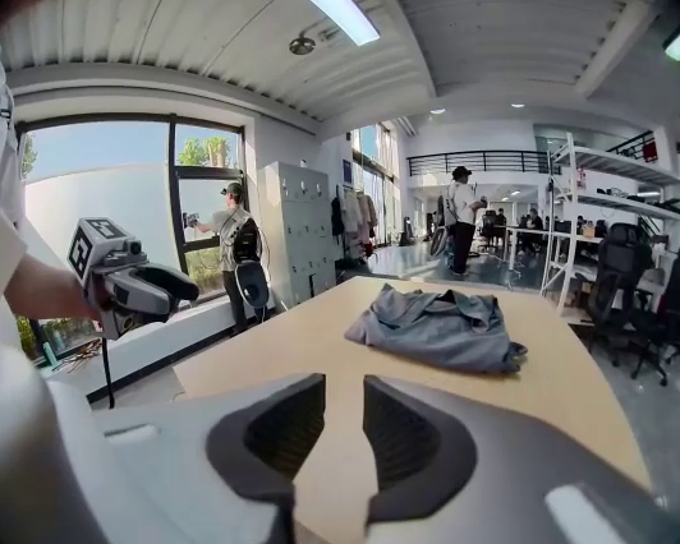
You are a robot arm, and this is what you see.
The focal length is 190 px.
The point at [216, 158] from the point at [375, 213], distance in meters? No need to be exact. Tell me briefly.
That's roughly 2.9 metres.

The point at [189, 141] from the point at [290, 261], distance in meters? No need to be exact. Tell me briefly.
That's roughly 1.9 metres.

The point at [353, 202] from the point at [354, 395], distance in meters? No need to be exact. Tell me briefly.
That's roughly 3.4 metres.

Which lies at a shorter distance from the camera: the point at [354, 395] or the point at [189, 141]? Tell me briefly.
The point at [354, 395] is closer.

